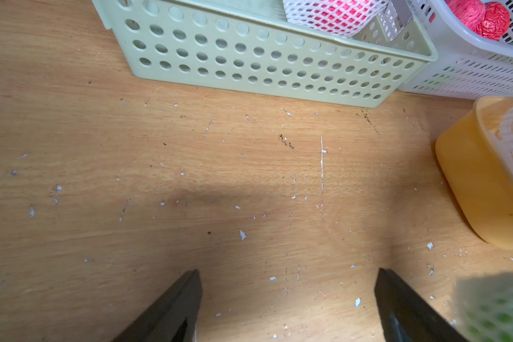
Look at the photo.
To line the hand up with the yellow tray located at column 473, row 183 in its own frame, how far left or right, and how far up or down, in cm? right by 20.2 centimeters; down by 3.2 centimeters
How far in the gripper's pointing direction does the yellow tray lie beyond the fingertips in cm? 12.9 centimeters
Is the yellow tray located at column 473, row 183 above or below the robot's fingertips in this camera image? above
